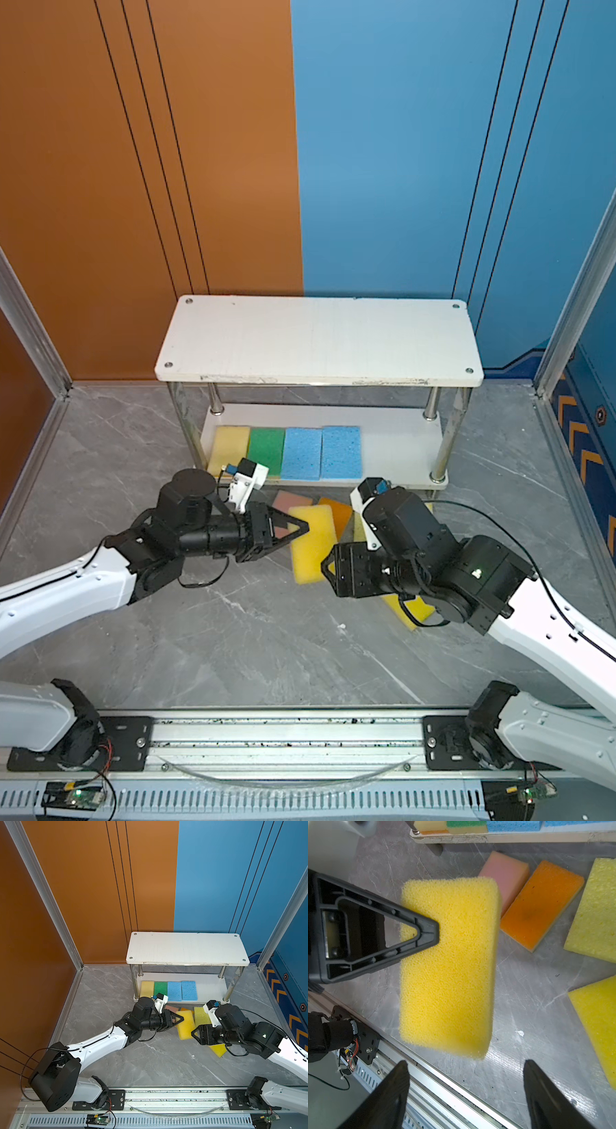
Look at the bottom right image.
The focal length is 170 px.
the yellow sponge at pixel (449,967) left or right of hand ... left
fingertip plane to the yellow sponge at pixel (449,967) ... 50 millimeters
